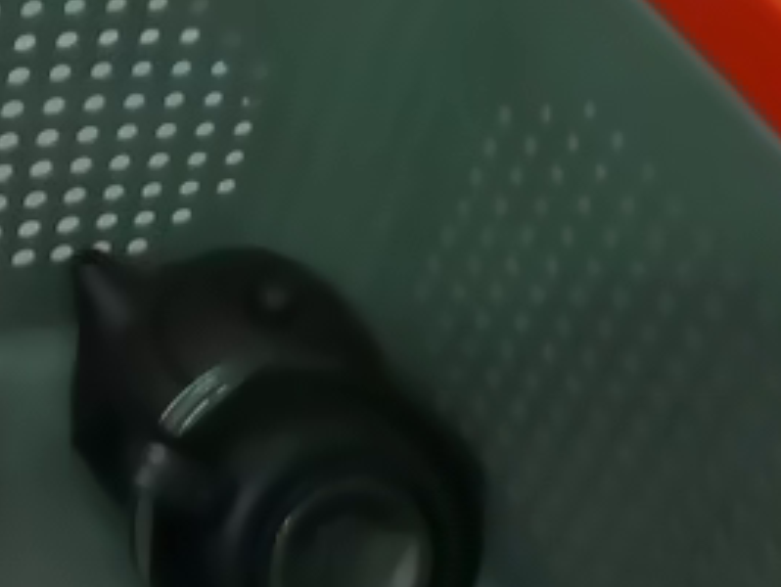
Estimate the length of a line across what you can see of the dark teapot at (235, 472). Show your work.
Physical size ≈ 6.8 cm
Endpoints: (133, 525), (403, 388)
Size in pixels = √((403 - 133)² + (525 - 388)²) = 303 px
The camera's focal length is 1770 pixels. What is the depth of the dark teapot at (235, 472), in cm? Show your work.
Depth = focal length · physical size / size in pixels = 1770 · 6.8 / 303 = 39.7 cm
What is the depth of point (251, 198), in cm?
46.2
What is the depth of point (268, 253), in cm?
45.5
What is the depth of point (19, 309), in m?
0.45
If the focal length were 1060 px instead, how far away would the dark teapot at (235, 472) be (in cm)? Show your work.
Depth = focal length · physical size / size in pixels = 1060 · 6.8 / 303 = 23.8 cm
